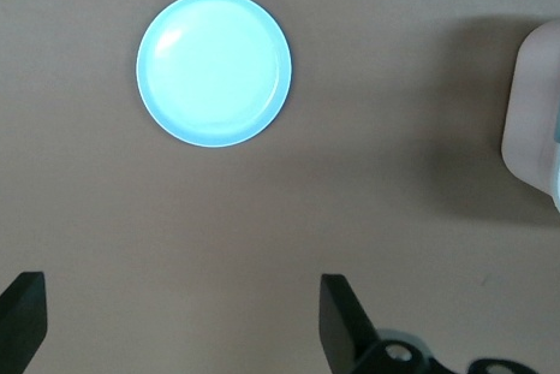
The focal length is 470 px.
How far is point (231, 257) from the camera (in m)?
0.61
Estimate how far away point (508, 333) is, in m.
0.62
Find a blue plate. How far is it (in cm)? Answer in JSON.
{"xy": [214, 55], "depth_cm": 57.2}
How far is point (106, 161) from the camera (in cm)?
59.9
